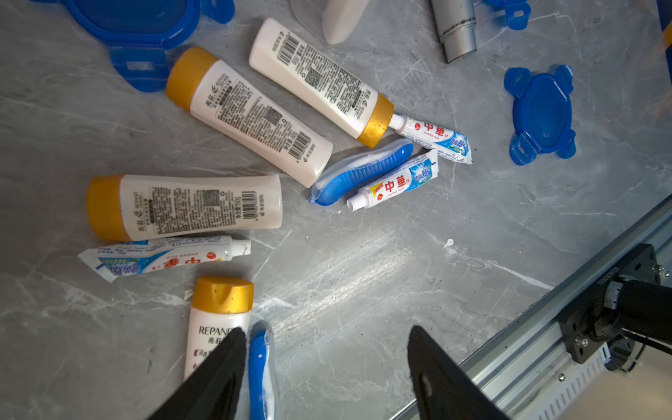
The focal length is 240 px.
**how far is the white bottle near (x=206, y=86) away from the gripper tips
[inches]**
6.5 inches

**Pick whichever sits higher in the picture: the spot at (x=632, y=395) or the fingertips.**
the fingertips

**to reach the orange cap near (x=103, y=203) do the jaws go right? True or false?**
false

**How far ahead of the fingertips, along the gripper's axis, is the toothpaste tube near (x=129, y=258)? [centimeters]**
6.2 centimeters

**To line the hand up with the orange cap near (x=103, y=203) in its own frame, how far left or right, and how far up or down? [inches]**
left: 5.5 inches; up: 0.9 inches

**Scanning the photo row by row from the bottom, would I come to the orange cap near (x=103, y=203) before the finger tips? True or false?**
false

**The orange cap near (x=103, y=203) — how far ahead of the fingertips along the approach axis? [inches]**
2.7 inches

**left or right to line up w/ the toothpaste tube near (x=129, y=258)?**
left

